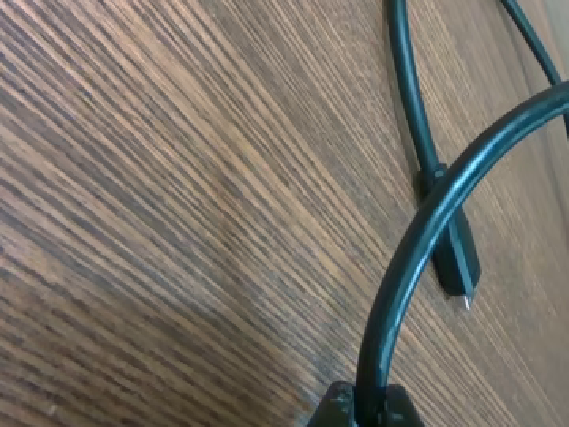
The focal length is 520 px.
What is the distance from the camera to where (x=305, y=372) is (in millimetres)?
106

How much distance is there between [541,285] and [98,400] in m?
0.210

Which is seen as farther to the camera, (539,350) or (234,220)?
(539,350)

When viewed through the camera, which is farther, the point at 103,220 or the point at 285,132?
the point at 285,132

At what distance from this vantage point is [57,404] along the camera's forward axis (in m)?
0.073

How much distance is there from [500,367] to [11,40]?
0.571ft

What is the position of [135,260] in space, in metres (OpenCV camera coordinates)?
(-0.022, 0.007, 0.083)

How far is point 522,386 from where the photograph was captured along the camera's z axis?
0.634 feet

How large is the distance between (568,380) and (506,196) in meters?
0.112

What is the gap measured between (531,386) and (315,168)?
0.153 metres

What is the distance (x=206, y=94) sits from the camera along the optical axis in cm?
9.8

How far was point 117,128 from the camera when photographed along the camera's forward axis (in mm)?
84

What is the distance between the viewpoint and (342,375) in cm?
11.4

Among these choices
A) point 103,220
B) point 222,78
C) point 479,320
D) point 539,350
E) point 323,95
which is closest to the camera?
point 103,220

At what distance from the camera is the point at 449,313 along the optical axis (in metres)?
0.155

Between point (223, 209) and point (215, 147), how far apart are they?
11 millimetres

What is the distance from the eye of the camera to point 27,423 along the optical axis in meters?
0.070

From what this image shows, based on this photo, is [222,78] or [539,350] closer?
[222,78]

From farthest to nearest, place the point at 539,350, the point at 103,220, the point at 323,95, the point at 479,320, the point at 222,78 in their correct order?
the point at 539,350 → the point at 479,320 → the point at 323,95 → the point at 222,78 → the point at 103,220

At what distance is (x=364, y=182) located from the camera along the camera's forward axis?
0.428 ft

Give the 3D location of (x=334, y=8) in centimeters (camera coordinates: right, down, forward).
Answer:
(1.3, -5.2, 13.1)

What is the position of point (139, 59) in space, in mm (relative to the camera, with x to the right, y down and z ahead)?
(-23, -25, 89)

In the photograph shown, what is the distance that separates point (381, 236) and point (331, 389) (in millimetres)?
54
